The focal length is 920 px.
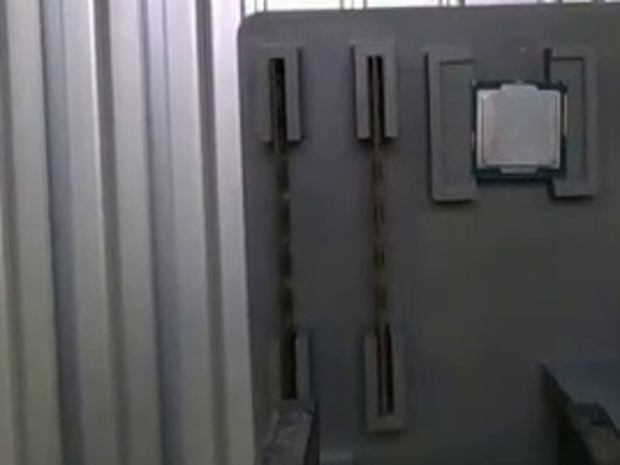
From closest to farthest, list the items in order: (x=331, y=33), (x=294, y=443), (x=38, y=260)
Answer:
1. (x=294, y=443)
2. (x=331, y=33)
3. (x=38, y=260)

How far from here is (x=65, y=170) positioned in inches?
14.40

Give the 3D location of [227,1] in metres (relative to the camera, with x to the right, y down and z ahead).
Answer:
(-0.032, -0.091, 0.354)

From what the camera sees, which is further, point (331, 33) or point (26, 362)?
point (26, 362)

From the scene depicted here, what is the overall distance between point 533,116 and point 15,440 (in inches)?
9.48

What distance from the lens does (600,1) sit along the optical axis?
347 millimetres

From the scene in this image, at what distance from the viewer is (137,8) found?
1.167 ft

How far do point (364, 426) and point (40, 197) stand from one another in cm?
15.6

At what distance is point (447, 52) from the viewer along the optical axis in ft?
1.118

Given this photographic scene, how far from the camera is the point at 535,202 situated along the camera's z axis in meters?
0.356

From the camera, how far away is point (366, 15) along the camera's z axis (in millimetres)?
347

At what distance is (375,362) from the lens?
0.357 meters

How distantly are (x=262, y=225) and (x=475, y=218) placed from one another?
8.3cm

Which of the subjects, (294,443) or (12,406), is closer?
(294,443)

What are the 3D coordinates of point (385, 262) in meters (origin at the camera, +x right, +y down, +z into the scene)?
(0.030, 0.011, 0.361)

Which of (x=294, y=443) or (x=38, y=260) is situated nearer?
(x=294, y=443)

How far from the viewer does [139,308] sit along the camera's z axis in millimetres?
372

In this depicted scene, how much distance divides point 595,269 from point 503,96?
80mm

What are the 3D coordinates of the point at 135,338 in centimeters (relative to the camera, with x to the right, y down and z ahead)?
(-6.9, 4.1, 37.4)

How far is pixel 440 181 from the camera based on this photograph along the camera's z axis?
34.8 cm

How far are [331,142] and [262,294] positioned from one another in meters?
0.066

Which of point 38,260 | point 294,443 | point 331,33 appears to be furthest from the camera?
point 38,260

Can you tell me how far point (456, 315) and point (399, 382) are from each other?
1.45 inches
